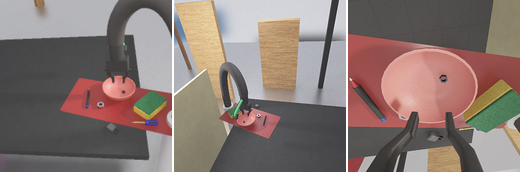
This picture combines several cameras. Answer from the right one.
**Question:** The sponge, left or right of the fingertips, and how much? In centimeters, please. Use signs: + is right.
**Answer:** 11

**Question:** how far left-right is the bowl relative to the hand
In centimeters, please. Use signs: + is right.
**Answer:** -2

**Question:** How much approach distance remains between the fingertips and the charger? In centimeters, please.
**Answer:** 6

